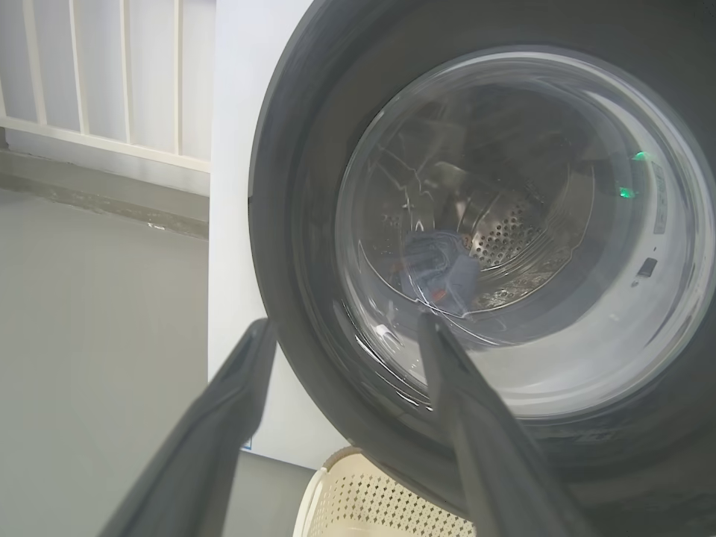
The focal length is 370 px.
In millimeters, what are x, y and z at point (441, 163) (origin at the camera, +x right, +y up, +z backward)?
(86, 106, -376)

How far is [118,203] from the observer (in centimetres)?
125.0

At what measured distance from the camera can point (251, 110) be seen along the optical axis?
1.202ft

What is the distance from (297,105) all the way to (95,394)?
641mm

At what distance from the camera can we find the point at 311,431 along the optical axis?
52.9 centimetres

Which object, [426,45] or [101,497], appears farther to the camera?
[101,497]

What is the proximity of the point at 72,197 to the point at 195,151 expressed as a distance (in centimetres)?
46.3

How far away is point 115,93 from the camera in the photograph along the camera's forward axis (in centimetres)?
118.2

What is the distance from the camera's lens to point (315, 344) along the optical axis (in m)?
0.414

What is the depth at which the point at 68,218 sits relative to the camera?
3.948ft

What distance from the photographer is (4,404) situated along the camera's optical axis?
58.2cm

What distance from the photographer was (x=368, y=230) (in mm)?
411

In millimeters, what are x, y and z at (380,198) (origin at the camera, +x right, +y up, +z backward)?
(25, 74, -396)

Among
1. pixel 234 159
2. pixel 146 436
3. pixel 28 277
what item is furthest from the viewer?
pixel 28 277

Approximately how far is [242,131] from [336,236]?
0.143 m

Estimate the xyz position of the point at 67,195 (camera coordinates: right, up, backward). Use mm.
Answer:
(-1011, 257, -1255)

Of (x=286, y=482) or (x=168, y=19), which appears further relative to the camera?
(x=168, y=19)

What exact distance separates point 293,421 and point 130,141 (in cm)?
119.9

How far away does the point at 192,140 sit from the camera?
1232 mm

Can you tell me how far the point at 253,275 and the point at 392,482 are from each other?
1.154ft

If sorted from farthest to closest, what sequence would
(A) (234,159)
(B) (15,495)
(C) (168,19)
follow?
(C) (168,19)
(B) (15,495)
(A) (234,159)

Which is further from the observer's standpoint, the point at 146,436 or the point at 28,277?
the point at 28,277

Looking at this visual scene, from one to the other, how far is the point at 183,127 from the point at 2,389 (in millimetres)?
912
